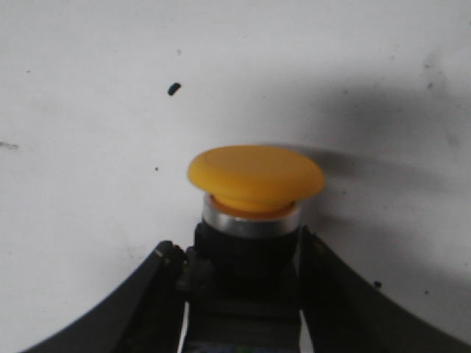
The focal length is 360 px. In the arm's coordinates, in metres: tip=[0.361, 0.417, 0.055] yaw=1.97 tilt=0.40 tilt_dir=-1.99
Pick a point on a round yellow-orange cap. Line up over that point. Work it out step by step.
Round yellow-orange cap: at (247, 178)
Where the gripper would land: (242, 267)
Error right in the image ~ 0.007 m
Error up in the image ~ 0.031 m
Image right, in the arm's axes = (cos(yaw), sin(yaw)) = (cos(1.97), sin(1.97)) = (-0.389, 0.921)
Image up, in the arm's axes = (-sin(yaw), cos(yaw)) = (-0.921, -0.389)
Move = error right * image right + error up * image up = 0.007 * (-0.389, 0.921) + 0.031 * (-0.921, -0.389) = (-0.031, -0.006) m
Target = tip + move = (0.361, 0.417) + (-0.031, -0.006) = (0.330, 0.411) m
Distance to move = sqrt((-0.031)**2 + (-0.006)**2) = 0.032 m
Lined up already (within 0.02 m)? 0.032 >= 0.02, so no
